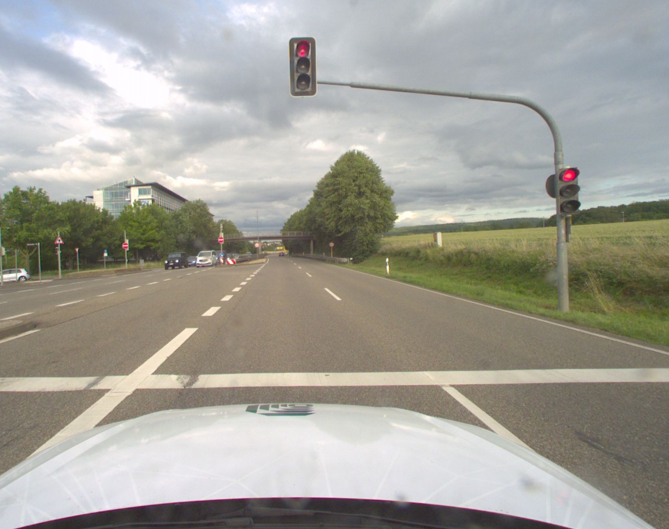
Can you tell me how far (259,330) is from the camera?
7.83m

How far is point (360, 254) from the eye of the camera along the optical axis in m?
48.9

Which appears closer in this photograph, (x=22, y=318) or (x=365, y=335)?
(x=365, y=335)

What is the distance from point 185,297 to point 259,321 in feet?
19.2

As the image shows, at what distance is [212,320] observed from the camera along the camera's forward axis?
355 inches

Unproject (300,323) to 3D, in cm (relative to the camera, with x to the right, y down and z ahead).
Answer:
(-76, 121, 859)

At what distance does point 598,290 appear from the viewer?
45.9 ft

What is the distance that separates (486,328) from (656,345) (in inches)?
92.0

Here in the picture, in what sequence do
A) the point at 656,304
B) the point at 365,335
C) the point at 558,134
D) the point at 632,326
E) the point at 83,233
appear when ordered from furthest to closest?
the point at 83,233, the point at 656,304, the point at 558,134, the point at 632,326, the point at 365,335

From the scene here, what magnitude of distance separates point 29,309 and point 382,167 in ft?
152

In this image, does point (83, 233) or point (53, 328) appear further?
point (83, 233)

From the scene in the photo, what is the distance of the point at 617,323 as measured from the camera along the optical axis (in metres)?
8.43

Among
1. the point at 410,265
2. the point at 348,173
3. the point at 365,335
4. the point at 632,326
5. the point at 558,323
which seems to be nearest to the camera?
the point at 365,335

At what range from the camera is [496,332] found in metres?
7.86

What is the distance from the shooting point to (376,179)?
52.1m

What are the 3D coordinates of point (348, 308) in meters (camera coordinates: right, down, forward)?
(0.29, 1.13, 10.98)

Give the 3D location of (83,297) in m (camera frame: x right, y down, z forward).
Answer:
(-9.71, 1.28, 14.69)

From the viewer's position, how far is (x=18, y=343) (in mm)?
6574

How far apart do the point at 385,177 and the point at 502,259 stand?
3409 cm

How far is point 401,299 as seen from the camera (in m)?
13.0

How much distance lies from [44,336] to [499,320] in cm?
915

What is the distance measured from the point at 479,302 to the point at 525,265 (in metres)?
7.81

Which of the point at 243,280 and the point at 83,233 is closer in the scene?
the point at 243,280
